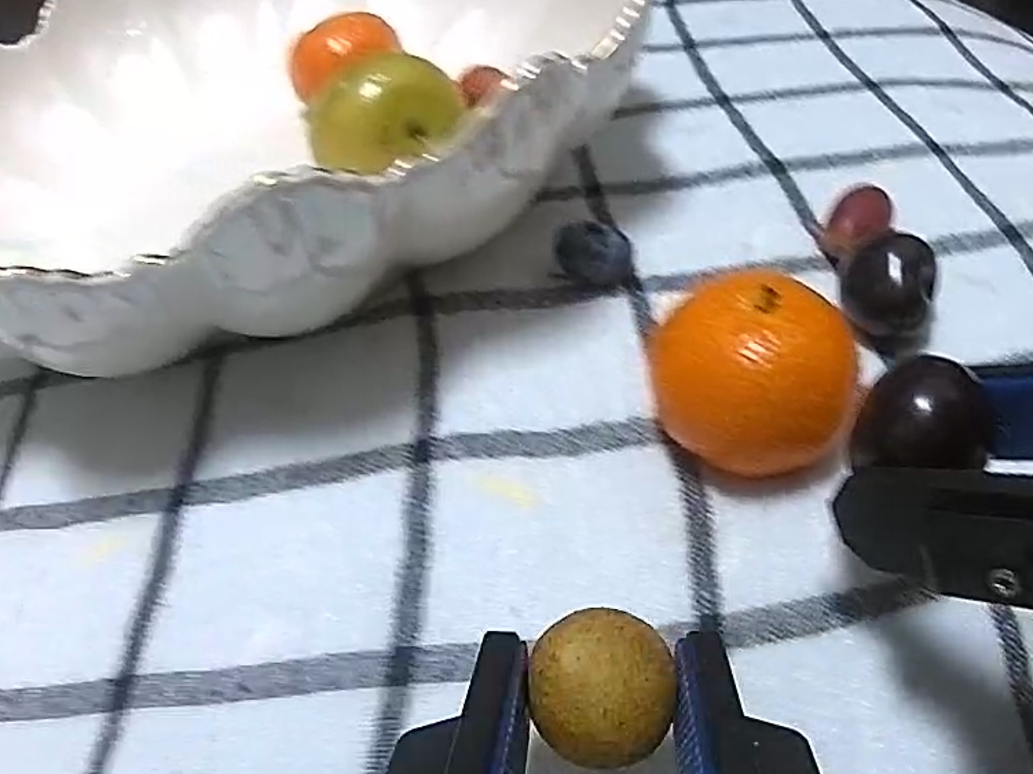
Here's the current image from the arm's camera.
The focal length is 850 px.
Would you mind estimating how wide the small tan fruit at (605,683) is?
0.8 in
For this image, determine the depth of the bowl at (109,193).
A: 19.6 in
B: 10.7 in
B
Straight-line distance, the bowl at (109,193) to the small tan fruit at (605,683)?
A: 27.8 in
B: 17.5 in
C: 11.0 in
C
